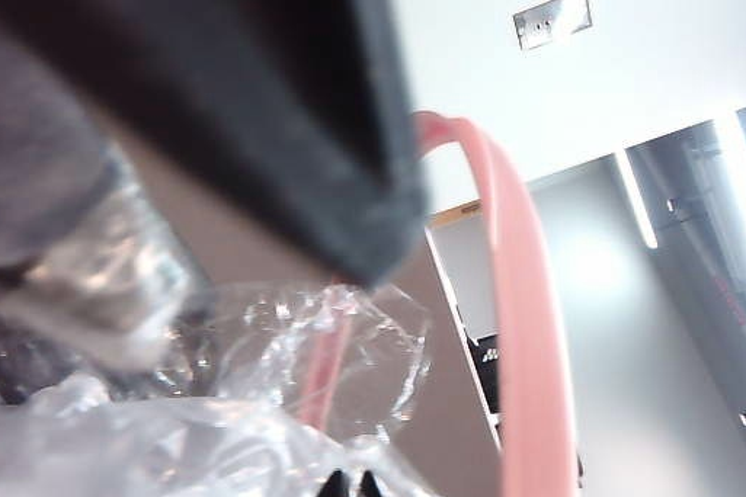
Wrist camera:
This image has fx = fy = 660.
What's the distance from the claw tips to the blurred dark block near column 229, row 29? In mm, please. 74
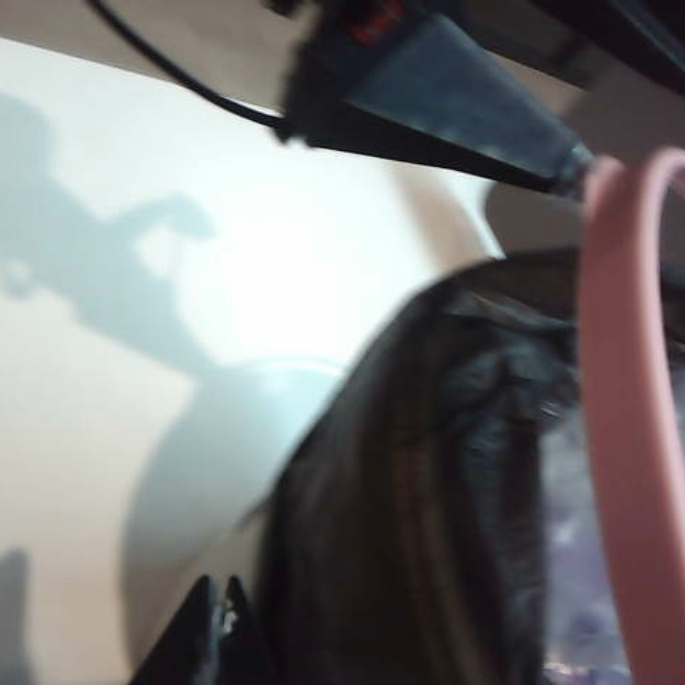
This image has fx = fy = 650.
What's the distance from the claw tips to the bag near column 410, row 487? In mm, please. 76
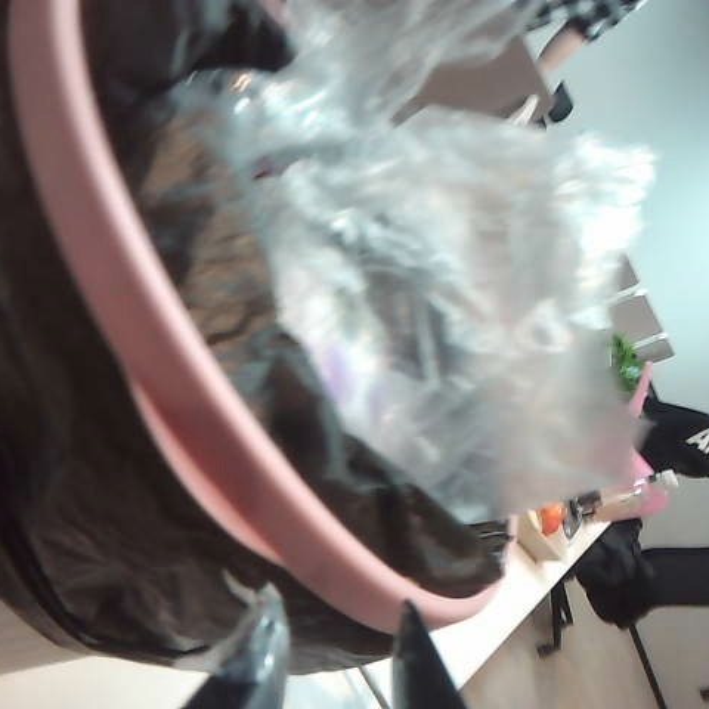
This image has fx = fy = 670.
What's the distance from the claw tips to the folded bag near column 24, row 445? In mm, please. 97
